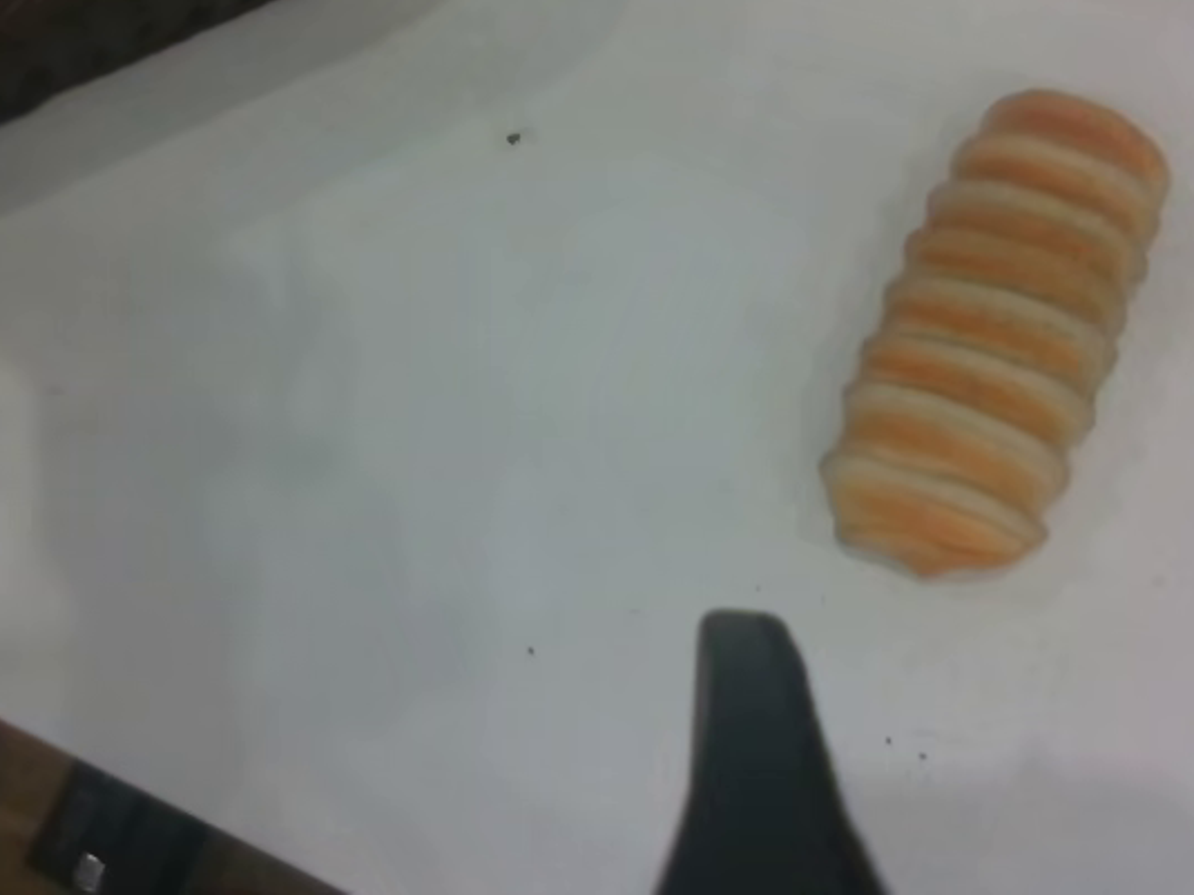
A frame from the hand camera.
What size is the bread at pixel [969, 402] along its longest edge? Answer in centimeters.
14.5 centimeters or so.
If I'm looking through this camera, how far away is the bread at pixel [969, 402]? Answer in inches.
The camera is 14.7 inches from the bread at pixel [969, 402].
